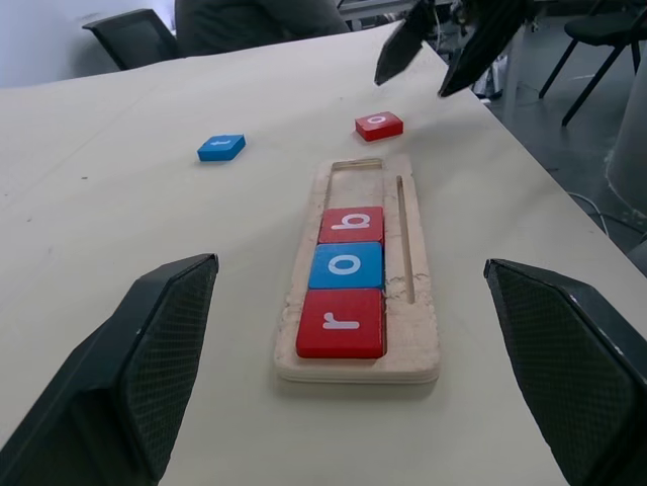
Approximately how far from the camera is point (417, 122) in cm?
32.0

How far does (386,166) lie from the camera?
0.25 m

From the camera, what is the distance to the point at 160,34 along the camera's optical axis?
3.865 feet

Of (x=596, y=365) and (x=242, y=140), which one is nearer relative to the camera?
(x=596, y=365)

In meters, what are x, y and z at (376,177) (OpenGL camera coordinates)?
(0.033, 0.042, -0.248)

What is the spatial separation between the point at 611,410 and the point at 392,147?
0.823 ft

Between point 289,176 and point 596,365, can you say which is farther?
point 289,176

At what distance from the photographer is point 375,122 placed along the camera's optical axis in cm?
30.9

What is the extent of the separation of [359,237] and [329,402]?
0.08 metres

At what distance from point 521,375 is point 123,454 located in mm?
78

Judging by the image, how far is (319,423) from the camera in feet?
0.43

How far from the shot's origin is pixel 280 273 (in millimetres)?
197

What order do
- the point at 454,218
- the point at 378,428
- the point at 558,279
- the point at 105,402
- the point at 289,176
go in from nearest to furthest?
the point at 105,402 → the point at 558,279 → the point at 378,428 → the point at 454,218 → the point at 289,176

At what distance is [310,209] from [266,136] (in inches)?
5.65

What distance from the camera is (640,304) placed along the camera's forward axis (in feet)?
0.50

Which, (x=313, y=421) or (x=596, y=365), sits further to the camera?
(x=313, y=421)

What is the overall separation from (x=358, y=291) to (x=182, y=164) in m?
0.22

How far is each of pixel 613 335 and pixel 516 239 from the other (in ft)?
0.46

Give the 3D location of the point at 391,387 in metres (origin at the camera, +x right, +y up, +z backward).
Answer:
(0.024, -0.050, -0.140)

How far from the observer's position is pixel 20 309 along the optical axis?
0.20m

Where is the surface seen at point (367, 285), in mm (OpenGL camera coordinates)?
(18, -16, -161)

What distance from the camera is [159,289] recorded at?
0.07m

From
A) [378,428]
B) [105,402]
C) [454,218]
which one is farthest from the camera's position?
[454,218]
